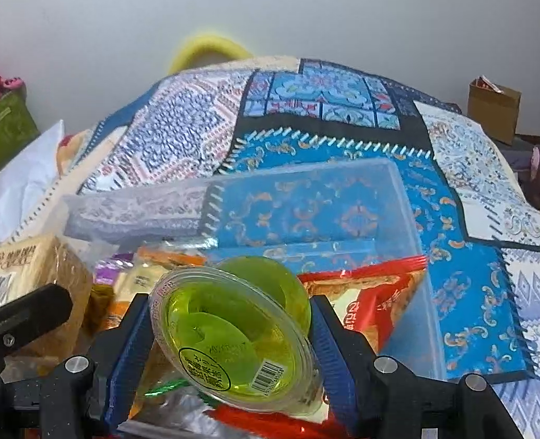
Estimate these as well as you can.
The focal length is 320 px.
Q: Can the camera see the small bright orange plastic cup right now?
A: no
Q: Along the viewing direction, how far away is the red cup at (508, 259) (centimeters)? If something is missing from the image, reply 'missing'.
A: missing
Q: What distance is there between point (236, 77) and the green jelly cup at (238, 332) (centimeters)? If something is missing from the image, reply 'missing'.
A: About 40.0 cm apart.
